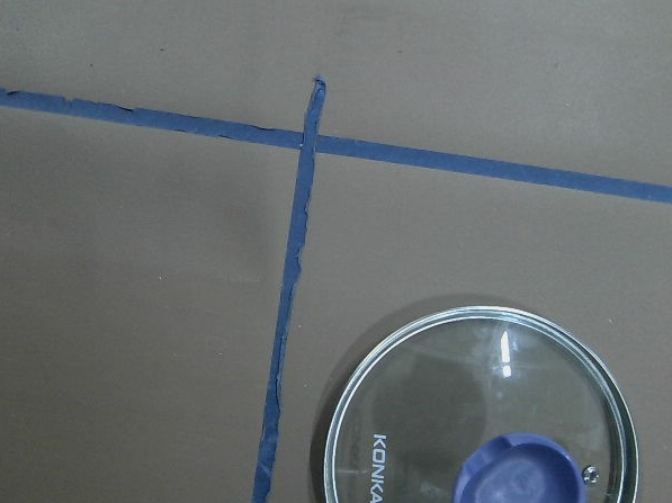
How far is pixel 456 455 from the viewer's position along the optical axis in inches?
11.48

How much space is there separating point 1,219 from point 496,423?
29.5cm

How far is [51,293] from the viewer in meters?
0.281

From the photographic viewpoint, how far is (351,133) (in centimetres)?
29.6

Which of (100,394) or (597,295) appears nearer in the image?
(100,394)

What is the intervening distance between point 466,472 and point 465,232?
0.420 ft

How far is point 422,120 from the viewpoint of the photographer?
30.0 centimetres

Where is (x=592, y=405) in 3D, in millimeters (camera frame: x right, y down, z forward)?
(145, 87, 297)

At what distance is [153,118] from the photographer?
28.9 centimetres

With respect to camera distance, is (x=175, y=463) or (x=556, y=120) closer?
(x=175, y=463)

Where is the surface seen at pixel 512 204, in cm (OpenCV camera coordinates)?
(10.1, -2.7, 30.1)

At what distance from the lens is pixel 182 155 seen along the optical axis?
0.950ft

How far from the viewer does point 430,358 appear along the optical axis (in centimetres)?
29.3

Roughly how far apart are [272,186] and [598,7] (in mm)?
219

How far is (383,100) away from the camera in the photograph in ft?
0.979

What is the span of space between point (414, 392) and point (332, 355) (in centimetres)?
5.0

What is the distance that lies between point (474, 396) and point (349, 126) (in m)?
0.168

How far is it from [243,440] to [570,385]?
18.5 centimetres

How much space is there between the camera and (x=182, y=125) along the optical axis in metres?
0.290

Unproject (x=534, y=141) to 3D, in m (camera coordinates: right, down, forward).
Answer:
(0.114, -0.064, 0.304)
